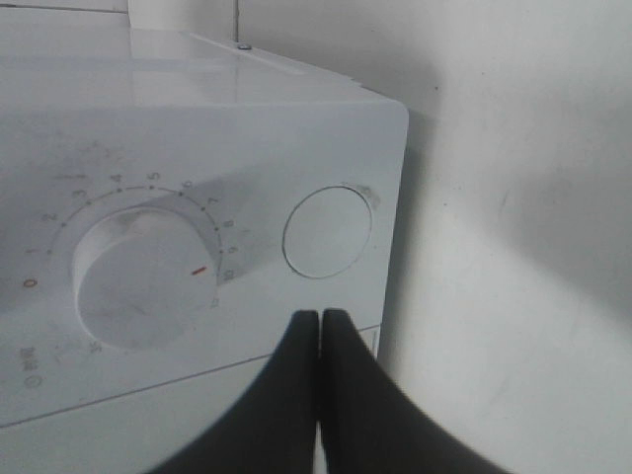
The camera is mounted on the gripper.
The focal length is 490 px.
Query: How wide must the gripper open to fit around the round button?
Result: The width across the round button works out to 38 millimetres.
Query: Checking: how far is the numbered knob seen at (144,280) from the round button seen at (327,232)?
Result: A straight line from the numbered knob to the round button would be 69 millimetres long.
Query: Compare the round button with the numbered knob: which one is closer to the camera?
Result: Of the round button and the numbered knob, the camera is closer to the numbered knob.
